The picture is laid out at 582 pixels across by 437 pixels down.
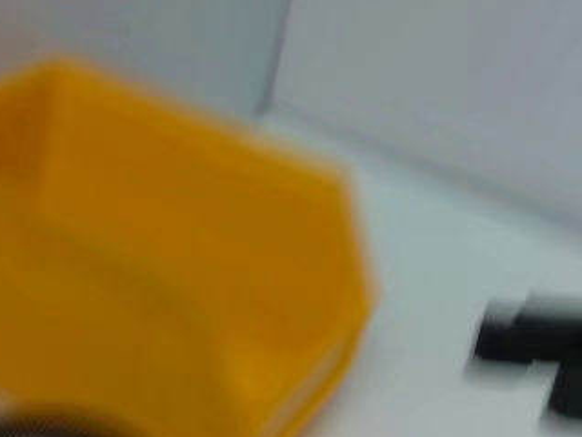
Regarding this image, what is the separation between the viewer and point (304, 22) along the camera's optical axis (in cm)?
86.2

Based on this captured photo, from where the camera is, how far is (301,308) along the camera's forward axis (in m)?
0.58

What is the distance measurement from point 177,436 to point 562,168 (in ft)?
1.41

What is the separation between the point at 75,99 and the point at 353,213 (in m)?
0.17

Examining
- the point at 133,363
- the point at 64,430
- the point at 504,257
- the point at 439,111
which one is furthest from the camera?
the point at 439,111

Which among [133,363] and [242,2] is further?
[242,2]

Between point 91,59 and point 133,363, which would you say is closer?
point 133,363

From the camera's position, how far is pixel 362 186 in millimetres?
792

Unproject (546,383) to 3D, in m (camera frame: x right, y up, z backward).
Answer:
(0.143, -0.092, -0.637)

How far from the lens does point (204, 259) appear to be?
60.1 cm

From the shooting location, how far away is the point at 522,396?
2.048 feet

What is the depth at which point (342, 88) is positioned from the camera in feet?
2.85

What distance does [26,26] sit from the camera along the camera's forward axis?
56.2 centimetres

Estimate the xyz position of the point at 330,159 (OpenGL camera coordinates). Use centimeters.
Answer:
(2.9, 4.4, -82.9)

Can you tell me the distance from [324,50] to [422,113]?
91mm

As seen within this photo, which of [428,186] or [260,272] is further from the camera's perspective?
[428,186]

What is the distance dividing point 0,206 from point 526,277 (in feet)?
1.22

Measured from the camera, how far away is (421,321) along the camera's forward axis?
0.66 meters

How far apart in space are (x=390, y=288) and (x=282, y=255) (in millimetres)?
128

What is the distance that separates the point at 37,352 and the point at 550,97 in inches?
17.46

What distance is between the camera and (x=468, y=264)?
2.386 feet

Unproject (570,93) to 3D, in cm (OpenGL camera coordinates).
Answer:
(19.6, 8.8, -79.8)

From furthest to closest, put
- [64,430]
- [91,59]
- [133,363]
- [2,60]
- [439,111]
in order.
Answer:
1. [439,111]
2. [91,59]
3. [2,60]
4. [133,363]
5. [64,430]
